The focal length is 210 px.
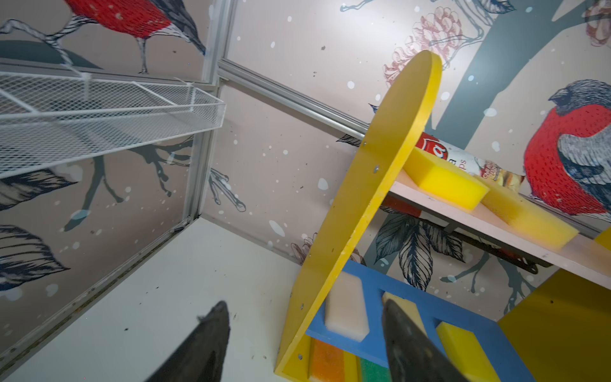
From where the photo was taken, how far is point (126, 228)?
1.595 ft

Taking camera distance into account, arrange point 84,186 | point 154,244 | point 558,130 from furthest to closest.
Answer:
point 154,244, point 558,130, point 84,186

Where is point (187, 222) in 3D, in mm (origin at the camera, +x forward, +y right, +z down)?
(691, -375, 110)

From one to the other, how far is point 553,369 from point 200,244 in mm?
807

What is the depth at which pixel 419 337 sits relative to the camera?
7.1cm

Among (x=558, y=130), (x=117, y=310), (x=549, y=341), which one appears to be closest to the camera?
(x=117, y=310)

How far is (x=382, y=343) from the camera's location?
0.377m

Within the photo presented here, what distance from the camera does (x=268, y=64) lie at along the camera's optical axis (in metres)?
0.523

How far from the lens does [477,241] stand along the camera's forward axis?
1.387 ft

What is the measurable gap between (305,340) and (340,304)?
0.521ft

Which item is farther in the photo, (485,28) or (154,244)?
(154,244)

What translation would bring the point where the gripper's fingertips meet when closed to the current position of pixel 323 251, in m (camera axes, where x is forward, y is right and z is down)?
(0.287, 0.035, 0.057)

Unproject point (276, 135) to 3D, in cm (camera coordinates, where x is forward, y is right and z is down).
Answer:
(58.6, -7.5, -13.1)

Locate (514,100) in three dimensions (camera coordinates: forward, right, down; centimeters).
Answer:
(46.5, 45.6, -17.5)

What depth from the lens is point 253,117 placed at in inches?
22.82

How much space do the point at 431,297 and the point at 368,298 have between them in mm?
194

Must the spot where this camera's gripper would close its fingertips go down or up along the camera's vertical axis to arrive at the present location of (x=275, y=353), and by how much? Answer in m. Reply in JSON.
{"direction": "down", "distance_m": 0.266}

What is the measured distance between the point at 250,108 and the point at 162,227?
1.317 feet

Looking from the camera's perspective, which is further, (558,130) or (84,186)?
(558,130)

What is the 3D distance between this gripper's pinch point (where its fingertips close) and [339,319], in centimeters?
30.9

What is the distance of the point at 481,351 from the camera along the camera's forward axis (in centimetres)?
40.6

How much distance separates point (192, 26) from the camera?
0.441 m

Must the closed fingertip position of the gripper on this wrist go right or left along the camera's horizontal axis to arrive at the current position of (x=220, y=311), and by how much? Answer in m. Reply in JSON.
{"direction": "left", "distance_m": 0.032}

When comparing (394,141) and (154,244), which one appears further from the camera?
(154,244)

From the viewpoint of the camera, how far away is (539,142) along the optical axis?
1.574ft

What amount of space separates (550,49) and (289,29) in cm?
53.6

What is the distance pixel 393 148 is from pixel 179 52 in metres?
0.459
